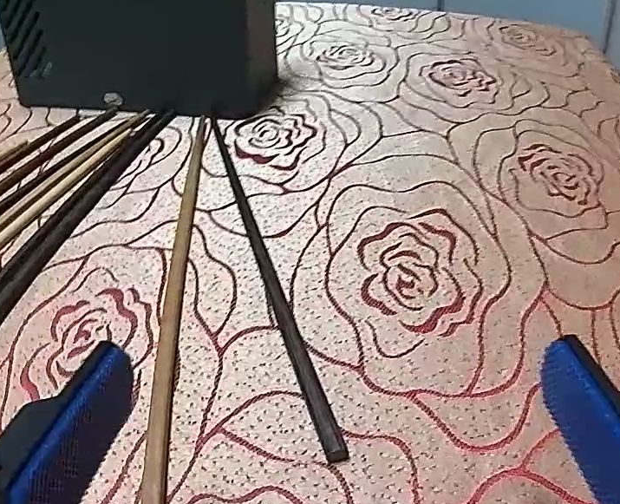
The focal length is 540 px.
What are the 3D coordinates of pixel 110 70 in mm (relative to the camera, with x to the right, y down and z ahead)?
(-142, -124, 342)

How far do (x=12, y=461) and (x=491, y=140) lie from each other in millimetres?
315

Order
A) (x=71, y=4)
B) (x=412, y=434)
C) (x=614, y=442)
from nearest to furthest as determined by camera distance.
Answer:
(x=614, y=442), (x=412, y=434), (x=71, y=4)

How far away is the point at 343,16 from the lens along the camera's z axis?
0.519 metres

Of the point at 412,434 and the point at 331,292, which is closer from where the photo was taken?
the point at 412,434

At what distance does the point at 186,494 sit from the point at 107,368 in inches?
2.84

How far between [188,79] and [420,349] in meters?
0.234

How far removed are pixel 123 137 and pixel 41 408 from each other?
10.48 inches

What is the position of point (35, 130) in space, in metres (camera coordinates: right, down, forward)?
(-0.201, -0.084, 0.345)

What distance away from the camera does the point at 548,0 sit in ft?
3.145

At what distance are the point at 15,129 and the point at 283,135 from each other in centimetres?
20.6

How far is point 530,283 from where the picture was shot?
223 mm

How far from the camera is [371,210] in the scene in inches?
10.51

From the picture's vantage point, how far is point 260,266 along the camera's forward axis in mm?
232

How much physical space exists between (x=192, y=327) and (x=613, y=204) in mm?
230

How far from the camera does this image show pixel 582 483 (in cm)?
14.9

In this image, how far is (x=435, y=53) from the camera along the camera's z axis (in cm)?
43.8

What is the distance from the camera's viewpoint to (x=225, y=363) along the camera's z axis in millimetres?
196

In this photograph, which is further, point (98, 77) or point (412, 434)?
point (98, 77)

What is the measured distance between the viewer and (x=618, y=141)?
0.319 m

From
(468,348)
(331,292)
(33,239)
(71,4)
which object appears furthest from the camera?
(71,4)

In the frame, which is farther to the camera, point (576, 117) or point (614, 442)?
point (576, 117)

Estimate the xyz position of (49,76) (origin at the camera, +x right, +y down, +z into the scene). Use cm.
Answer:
(-20.0, -12.8, 35.7)
